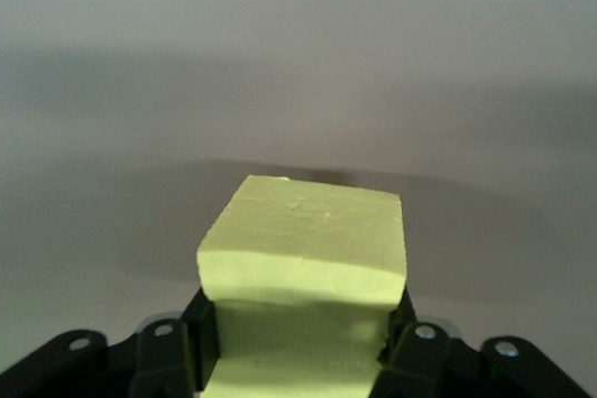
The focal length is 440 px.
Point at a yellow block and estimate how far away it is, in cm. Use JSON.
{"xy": [303, 266], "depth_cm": 12.7}
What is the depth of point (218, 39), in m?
0.203
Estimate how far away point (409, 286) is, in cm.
24.1
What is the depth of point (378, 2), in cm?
19.6
